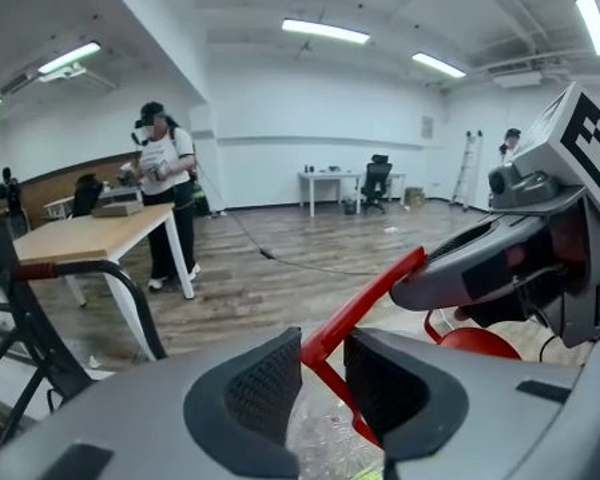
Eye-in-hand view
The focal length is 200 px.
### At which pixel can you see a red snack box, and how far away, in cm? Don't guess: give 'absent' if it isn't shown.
absent

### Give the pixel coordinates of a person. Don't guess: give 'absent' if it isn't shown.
(161,174)

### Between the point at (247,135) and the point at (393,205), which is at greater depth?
point at (393,205)

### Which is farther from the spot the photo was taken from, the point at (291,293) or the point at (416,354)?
point at (291,293)

